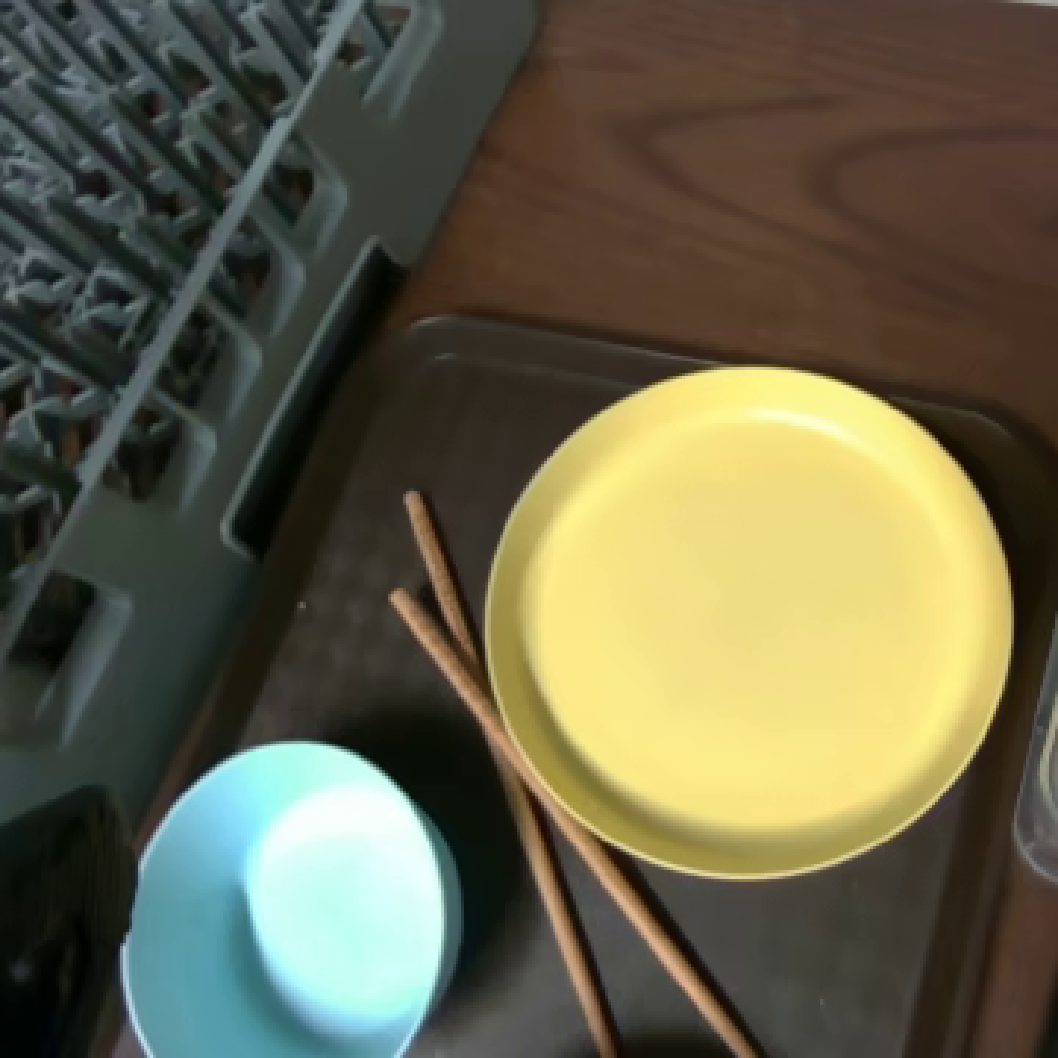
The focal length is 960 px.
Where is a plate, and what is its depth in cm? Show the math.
Position in the image: (753, 577)
Endpoints: (489, 623), (1009, 623)
Apparent span = 1009 - 489 = 520 px
Physical span: about 18.5 cm
Depth = focal length * physical span / apparent span = 960 * 18.5 / 520 = 34.2 cm
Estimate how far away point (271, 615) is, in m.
0.406
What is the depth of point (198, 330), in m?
0.364
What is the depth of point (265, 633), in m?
0.404
